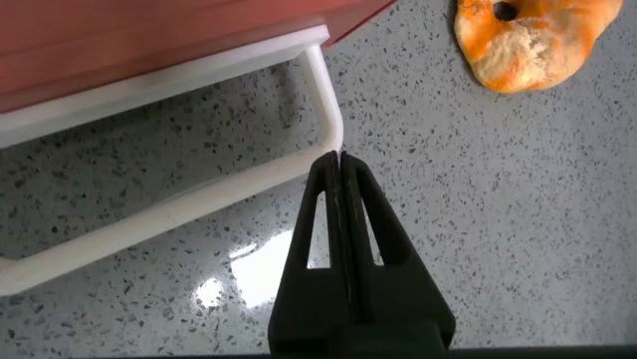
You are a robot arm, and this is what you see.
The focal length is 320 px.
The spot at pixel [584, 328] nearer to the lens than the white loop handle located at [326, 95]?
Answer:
no
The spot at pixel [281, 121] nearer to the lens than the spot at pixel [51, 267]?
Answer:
no
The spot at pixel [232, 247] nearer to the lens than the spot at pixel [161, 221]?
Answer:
no
